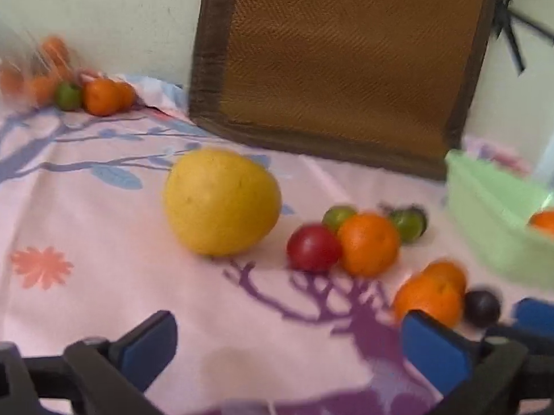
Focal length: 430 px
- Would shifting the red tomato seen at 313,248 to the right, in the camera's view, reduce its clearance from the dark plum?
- Yes.
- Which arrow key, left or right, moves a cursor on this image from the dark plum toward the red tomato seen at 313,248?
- Left.
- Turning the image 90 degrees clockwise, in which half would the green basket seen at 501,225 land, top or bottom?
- Bottom.
